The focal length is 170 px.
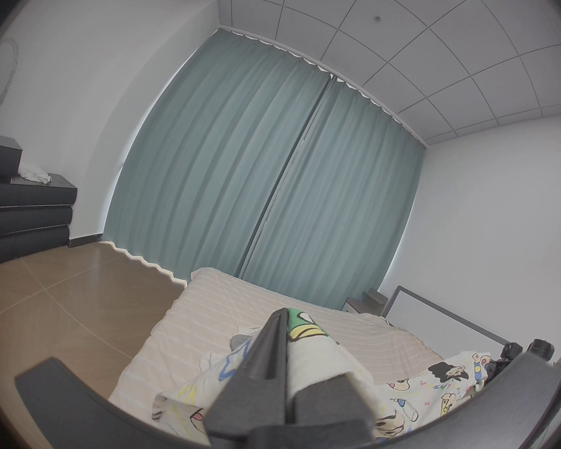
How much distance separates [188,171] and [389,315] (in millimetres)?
2632

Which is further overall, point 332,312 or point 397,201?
point 397,201

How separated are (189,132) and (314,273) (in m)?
1.92

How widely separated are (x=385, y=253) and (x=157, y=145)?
2.86 meters

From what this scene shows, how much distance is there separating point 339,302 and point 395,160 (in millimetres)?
1922

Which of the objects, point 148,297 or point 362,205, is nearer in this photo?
point 148,297

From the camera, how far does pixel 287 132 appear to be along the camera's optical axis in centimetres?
158.7

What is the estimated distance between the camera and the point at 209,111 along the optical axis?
1.45 meters

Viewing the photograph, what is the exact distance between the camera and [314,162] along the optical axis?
1.66 meters

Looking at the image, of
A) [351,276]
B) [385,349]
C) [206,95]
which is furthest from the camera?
[351,276]

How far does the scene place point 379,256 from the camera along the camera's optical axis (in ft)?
6.23

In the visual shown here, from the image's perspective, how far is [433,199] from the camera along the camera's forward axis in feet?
5.30

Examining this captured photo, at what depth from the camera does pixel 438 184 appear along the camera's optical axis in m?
1.58

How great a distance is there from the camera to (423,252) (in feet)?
5.04

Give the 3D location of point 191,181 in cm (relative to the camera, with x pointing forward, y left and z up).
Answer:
(149.9, 85.0, 40.5)

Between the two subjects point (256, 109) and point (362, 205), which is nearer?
point (256, 109)

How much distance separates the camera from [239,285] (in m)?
1.26

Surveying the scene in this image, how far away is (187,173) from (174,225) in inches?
20.41

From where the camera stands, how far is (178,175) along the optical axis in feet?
4.84

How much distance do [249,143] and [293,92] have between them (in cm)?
78.2

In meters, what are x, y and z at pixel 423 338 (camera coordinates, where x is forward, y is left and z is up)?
(1.086, -1.318, -1.077)

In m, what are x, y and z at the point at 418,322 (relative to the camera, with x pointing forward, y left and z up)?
(1.223, -1.345, -0.970)

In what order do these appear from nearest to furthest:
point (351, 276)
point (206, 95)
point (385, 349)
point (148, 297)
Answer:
point (385, 349) < point (148, 297) < point (206, 95) < point (351, 276)
